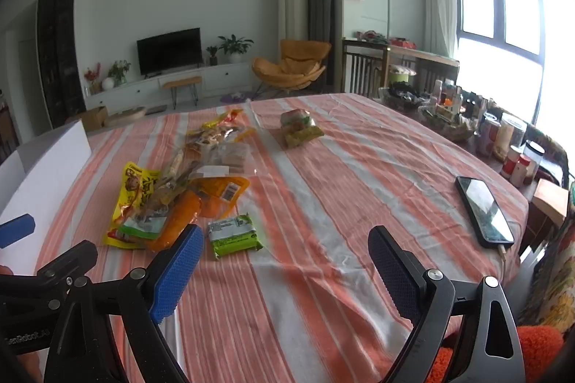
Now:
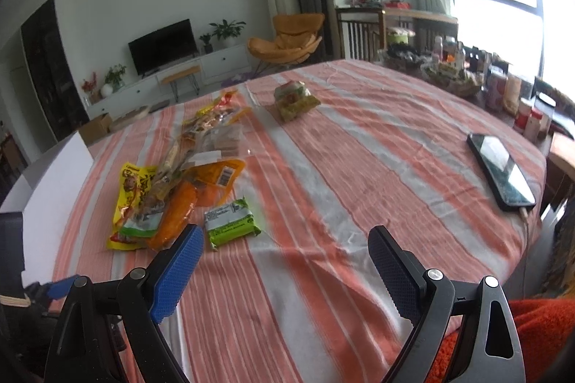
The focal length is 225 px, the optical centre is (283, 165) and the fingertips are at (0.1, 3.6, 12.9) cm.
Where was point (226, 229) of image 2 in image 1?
[230, 241]
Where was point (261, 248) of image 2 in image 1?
[261, 263]
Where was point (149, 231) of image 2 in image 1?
[151, 233]
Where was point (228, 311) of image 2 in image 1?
[227, 317]
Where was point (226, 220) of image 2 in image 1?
[230, 233]
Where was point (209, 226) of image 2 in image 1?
[212, 237]
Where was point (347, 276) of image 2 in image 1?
[340, 294]
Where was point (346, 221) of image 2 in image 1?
[341, 246]
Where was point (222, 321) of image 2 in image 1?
[220, 326]
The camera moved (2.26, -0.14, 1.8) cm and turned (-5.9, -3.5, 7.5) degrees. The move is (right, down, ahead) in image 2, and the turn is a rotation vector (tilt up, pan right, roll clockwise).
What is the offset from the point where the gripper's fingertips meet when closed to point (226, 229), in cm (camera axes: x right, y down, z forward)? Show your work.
Match in image 1: (230, 241)
Lens distortion: small
Without the rotation = (230, 241) rotated by (5.9, 3.5, -7.5) degrees = (254, 220)
Shift in x = 254 - 226 = 28 px
Pixels from centre = 254 - 283 = -29 px
Depth = (focal length × move right - pixels from centre × move ahead) / shift = (225 × 2.26 - (-29) × 1.8) / 28 = (508.5 - (-52.2)) / 28 = 560.7 / 28 = 20.0 cm
Right of the camera ≈ -5.3 cm
Down from the camera ≈ 6.0 cm
Offset = (right, down, depth) - fingertips = (-5.3, 6.0, 20.0) - (0.1, 3.6, 12.9) = (-5.4, 2.4, 7.1) cm
Is that point where the fingertips would close? no
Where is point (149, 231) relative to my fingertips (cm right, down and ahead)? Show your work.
Match in image 1: (151, 233)
Lens distortion: too large to triangulate
Depth by eye ≈ 20.0 cm
Right of the camera ≈ -14.1 cm
Down from the camera ≈ 7.0 cm
Offset = (right, down, depth) - fingertips = (-14.1, 7.0, 20.0) - (0.1, 3.6, 12.9) = (-14.2, 3.4, 7.1) cm
Is that point where the fingertips would close? no
